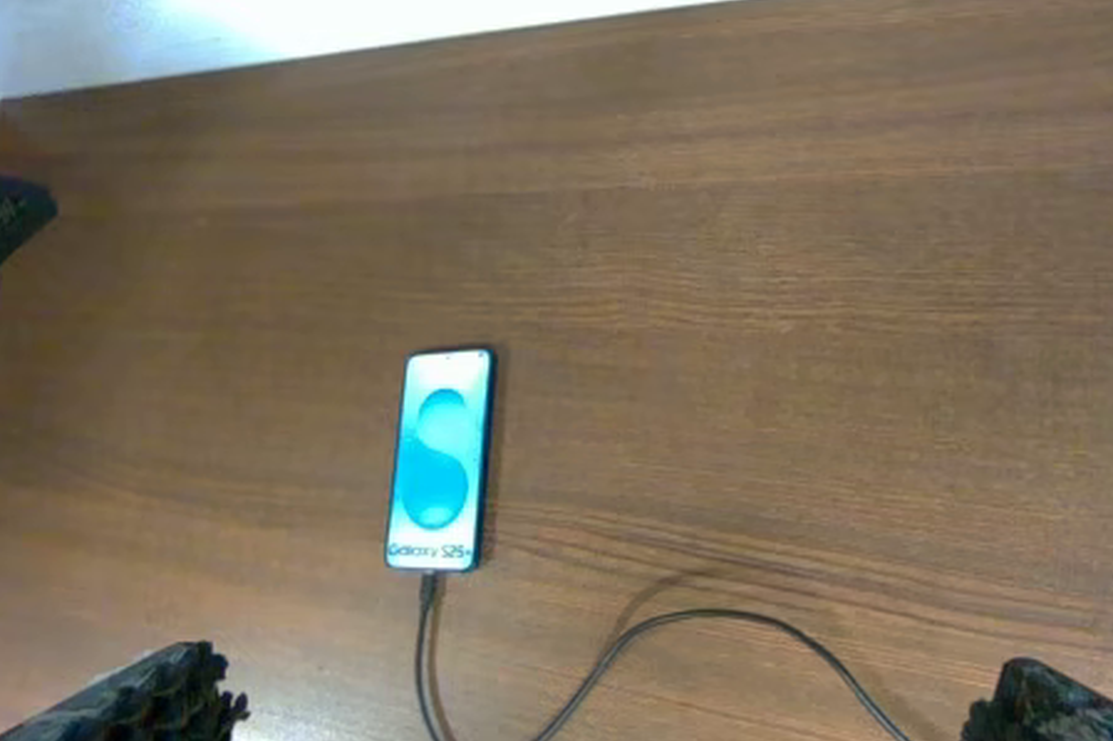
depth reading for the phone: 0.585 m
